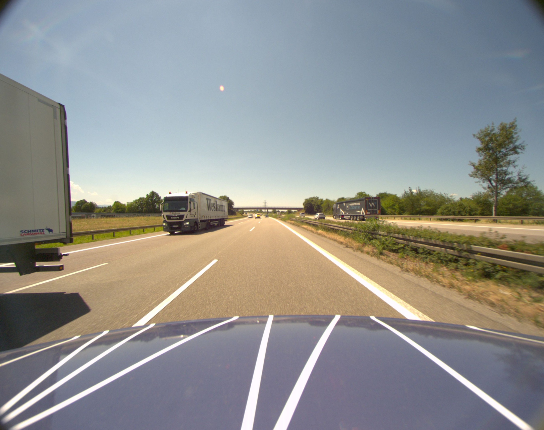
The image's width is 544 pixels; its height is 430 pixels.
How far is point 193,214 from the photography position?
17979 millimetres

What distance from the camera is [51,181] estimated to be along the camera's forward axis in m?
4.02

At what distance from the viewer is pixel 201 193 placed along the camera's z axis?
66.4 feet

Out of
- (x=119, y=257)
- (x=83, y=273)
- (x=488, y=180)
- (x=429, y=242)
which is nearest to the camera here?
(x=429, y=242)

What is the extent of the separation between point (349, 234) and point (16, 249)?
35.7 ft

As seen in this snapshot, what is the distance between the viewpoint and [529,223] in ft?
61.9

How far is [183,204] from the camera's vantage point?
19.3 m

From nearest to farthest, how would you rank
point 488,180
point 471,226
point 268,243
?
point 268,243 → point 471,226 → point 488,180

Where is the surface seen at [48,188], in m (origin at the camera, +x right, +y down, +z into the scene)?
(-4.51, -0.54, 3.96)

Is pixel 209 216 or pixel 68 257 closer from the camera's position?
pixel 68 257

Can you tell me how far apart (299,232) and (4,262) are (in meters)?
15.1

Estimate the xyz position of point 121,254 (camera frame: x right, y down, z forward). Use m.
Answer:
(-7.01, 1.84, 9.13)

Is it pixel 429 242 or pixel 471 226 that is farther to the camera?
pixel 471 226

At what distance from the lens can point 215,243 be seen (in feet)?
38.1

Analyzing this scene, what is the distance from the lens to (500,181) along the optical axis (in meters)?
23.7

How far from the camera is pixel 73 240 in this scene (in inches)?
170

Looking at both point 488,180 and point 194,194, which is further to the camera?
point 488,180

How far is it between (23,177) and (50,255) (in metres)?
1.85

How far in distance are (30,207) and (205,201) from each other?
704 inches

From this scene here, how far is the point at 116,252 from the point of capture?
31.7 feet

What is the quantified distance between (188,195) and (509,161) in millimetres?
35793

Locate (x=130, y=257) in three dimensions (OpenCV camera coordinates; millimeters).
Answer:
(-6051, 1819, 8389)

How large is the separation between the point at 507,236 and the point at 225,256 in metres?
16.5
